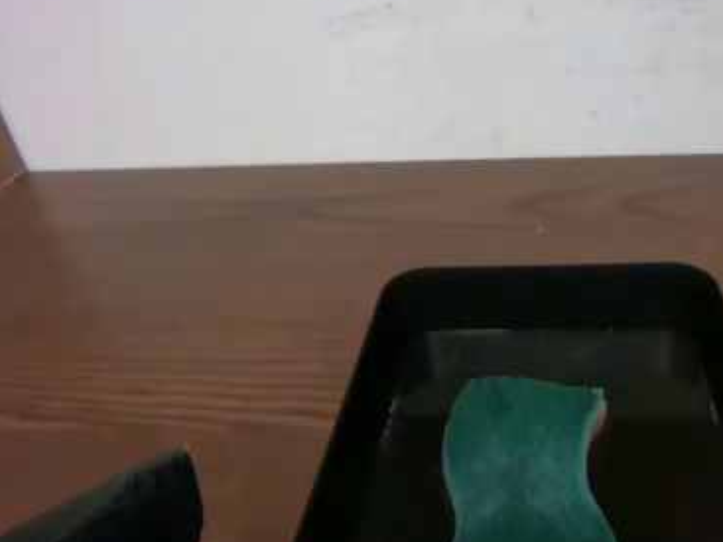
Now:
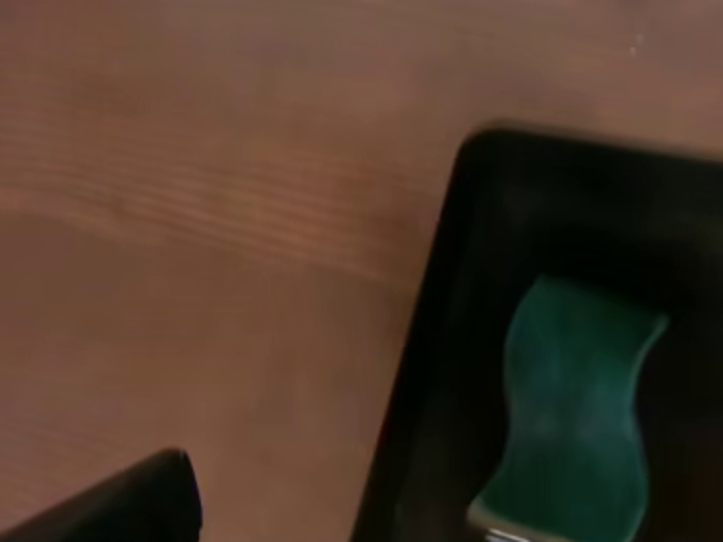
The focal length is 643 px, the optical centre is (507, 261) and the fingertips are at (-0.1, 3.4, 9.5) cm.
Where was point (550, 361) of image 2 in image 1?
[489, 445]
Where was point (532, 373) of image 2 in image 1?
[471, 460]
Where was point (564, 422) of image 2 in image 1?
[512, 498]
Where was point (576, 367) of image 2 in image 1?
[517, 444]
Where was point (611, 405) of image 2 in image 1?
[563, 474]
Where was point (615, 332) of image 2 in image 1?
[554, 406]
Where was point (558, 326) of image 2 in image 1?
[493, 412]
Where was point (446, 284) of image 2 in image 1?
[376, 411]
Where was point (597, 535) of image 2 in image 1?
out of view
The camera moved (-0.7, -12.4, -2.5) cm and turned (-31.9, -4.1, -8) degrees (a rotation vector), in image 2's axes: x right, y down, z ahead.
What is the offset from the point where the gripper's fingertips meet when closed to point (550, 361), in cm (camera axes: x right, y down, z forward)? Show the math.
Same point in image 1: (489, 445)
Lens distortion: small
Corrected for the turn = (489, 445) rotated by (31.9, 4.1, 8) degrees = (536, 77)
Shift in y = 77 - 361 = -284 px
Pixels from centre = 77 - 261 = -184 px
Depth = (focal length * move down - pixels from centre * move ahead) / shift = (643 * (-12.4) - (-184) * (-2.5)) / (-284) = (-7973.2 - 460) / (-284) = -8433.2 / (-284) = 29.7 cm
Right of the camera = (x - centre x) * depth / focal length = (550 - 507) * 29.7 / 643 = 2.0 cm
Down from the camera = (y - centre y) * depth / focal length = (361 - 261) * 29.7 / 643 = 4.6 cm
From the fingertips = (right, down, depth) - fingertips = (2.0, 4.6, 29.7) - (-0.1, 3.4, 9.5) = (2.1, 1.2, 20.2) cm
Between the fingers? no
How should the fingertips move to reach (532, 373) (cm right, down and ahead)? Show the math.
Same point in image 1: (471, 460)
Lens distortion: small
Corrected for the turn = (471, 460) rotated by (31.9, 4.1, 8) degrees = (517, 90)
Shift in y = 90 - 373 = -283 px
Pixels from centre = 90 - 261 = -171 px
Depth = (focal length * move down - pixels from centre * move ahead) / shift = (643 * (-12.4) - (-171) * (-2.5)) / (-283) = (-7973.2 - 427.5) / (-283) = -8400.7 / (-283) = 29.7 cm
Right of the camera = (x - centre x) * depth / focal length = (532 - 507) * 29.7 / 643 = 1.2 cm
Down from the camera = (y - centre y) * depth / focal length = (373 - 261) * 29.7 / 643 = 5.2 cm
From the fingertips = (right, down, depth) - fingertips = (1.2, 5.2, 29.7) - (-0.1, 3.4, 9.5) = (1.3, 1.8, 20.2) cm
Between the fingers? no
